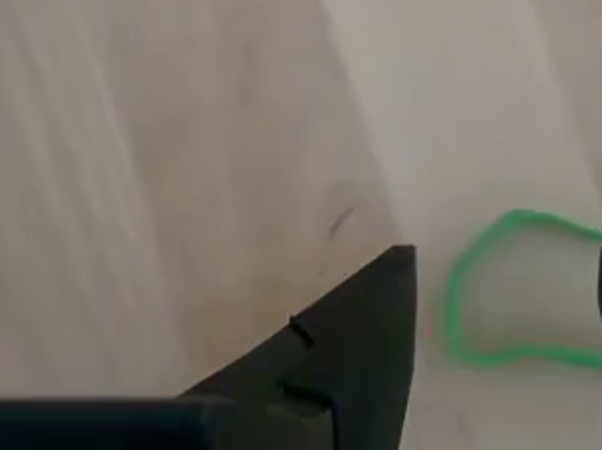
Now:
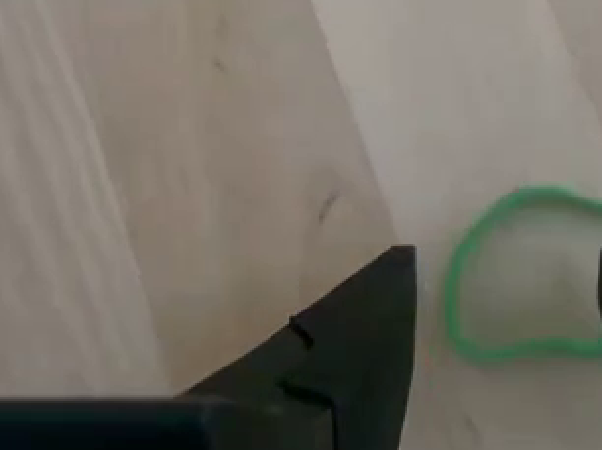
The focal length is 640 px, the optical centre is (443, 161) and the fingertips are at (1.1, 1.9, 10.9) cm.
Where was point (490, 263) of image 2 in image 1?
[486, 277]
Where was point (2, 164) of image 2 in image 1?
[37, 167]
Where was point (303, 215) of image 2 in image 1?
[318, 226]
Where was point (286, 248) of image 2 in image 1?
[300, 257]
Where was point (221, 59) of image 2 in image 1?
[246, 81]
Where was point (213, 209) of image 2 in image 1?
[234, 218]
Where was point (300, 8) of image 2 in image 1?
[321, 38]
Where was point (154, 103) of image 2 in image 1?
[181, 117]
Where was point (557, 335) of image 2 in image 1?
[546, 342]
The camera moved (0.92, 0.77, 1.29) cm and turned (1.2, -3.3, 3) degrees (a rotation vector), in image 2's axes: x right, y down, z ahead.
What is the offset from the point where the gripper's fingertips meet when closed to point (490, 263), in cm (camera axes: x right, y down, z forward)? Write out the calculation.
Match in image 1: (486, 277)
Lens distortion: small
With the camera's turn undone = (486, 277) rotated by (-1.2, 3.3, -3) degrees = (530, 288)
Disparity in x = 530 − 490 = 40 px
Pixels from centre = 530 − 443 = 87 px
Depth = (focal length × move right − pixels from centre × move ahead) ÷ disparity = (640 × 0.92 − 87 × 1.29) ÷ 40 = (588.8 − 112.23) ÷ 40 = 476.57 ÷ 40 = 11.9 cm
Right of the camera = (x − centre x) × depth ÷ focal length = (490 − 443) × 11.9 ÷ 640 = 0.9 cm
Down from the camera = (y − centre y) × depth ÷ focal length = (263 − 161) × 11.9 ÷ 640 = 1.9 cm
From the fingertips = (right, down, depth) − fingertips = (0.9, 1.9, 11.9) − (1.1, 1.9, 10.9) = (-0.2, 0.0, 1.0) cm
Would closing now pinch that exact spot? maybe
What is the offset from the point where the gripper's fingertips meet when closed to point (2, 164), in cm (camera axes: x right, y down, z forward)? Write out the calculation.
Match in image 1: (37, 167)
Lens distortion: small
With the camera's turn undone = (37, 167) rotated by (-1.2, 3.3, -3) degrees = (88, 200)
Disparity in x = 88 − 2 = 86 px
Pixels from centre = 88 − 443 = -355 px
Depth = (focal length × move right − pixels from centre × move ahead) ÷ disparity = (640 × 0.92 − (-355) × 1.29) ÷ 86 = (588.8 − (-457.95)) ÷ 86 = 1046.75 ÷ 86 = 12.2 cm
Right of the camera = (x − centre x) × depth ÷ focal length = (2 − 443) × 12.2 ÷ 640 = -8.4 cm
Down from the camera = (y − centre y) × depth ÷ focal length = (164 − 161) × 12.2 ÷ 640 = 0.1 cm
From the fingertips = (right, down, depth) − fingertips = (-8.4, 0.1, 12.2) − (1.1, 1.9, 10.9) = (-9.5, -1.8, 1.3) cm
Would closing now pinch that exact spot? no
